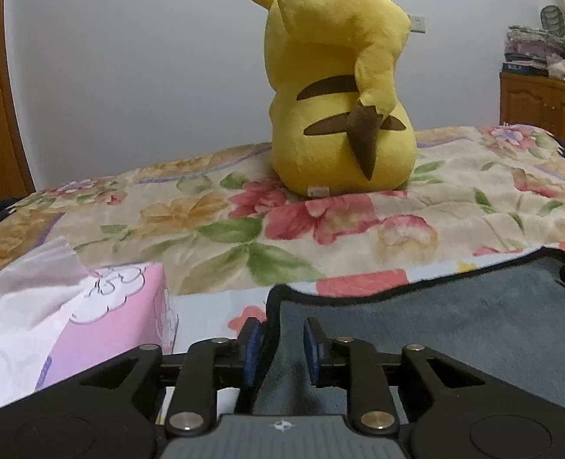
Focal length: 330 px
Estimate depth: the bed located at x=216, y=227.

Depth: 40.7 cm.

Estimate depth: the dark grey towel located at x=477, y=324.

Depth: 18.3 cm.

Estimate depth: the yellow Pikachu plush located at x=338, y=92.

Depth: 41.5 cm.

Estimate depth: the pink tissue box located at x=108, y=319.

Depth: 14.7 cm.

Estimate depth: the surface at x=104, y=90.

Depth: 121.2 cm.

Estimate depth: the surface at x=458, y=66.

Depth: 132.6 cm.

